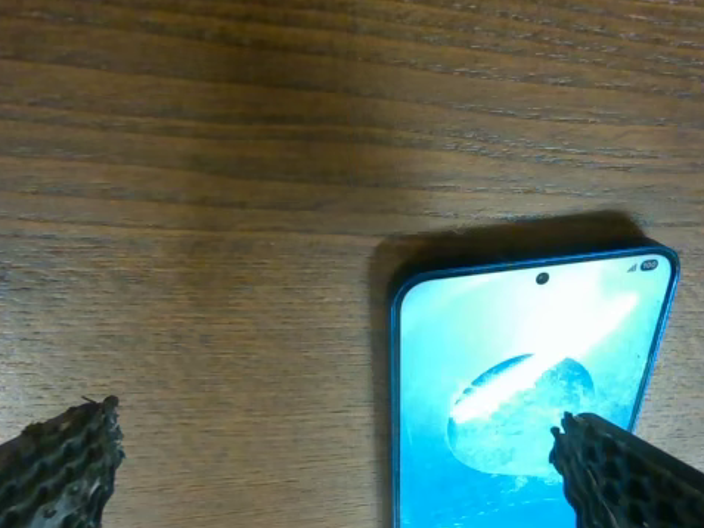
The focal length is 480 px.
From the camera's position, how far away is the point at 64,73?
0.294ft

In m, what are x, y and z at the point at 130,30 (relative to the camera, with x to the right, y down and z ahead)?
(-0.041, -0.044, 0.089)

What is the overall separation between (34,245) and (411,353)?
0.090 meters

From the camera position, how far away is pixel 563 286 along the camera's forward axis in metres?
0.119

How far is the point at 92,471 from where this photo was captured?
0.086 metres

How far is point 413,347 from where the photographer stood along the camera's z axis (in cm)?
12.1

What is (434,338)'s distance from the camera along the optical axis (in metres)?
0.120

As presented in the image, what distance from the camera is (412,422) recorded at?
5.17 inches

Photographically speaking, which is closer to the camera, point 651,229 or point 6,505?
point 6,505

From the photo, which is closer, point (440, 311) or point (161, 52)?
point (161, 52)

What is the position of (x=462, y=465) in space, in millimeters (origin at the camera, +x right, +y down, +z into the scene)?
(33, 60, 142)

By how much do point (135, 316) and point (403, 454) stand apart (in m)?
0.082

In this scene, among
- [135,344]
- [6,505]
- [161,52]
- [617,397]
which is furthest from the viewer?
[617,397]

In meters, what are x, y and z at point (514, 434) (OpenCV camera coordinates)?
(0.047, 0.050, 0.140)

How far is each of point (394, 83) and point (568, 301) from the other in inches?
2.73

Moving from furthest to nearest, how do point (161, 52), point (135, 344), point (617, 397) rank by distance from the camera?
point (617, 397), point (135, 344), point (161, 52)

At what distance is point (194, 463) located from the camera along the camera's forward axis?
0.444 feet

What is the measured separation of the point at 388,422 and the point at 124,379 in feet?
0.241

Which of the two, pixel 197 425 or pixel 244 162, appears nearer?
pixel 244 162

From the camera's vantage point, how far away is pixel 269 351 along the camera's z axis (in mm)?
124

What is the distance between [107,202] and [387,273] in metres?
0.066

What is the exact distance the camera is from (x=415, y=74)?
0.332ft

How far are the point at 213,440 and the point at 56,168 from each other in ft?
0.265
